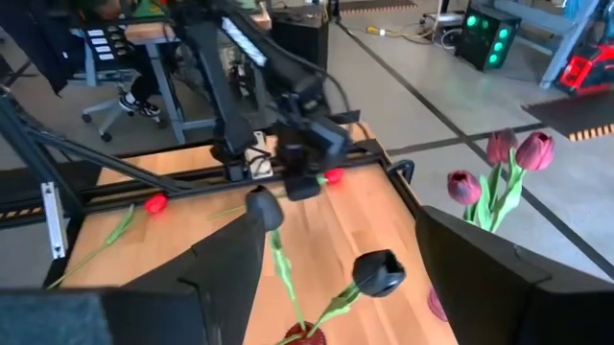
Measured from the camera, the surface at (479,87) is 2.83 meters away.
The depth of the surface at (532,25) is 2.80 meters.
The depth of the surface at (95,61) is 1.89 meters.
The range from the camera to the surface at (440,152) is 2.15 meters.
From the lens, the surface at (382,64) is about 3.22 meters away.
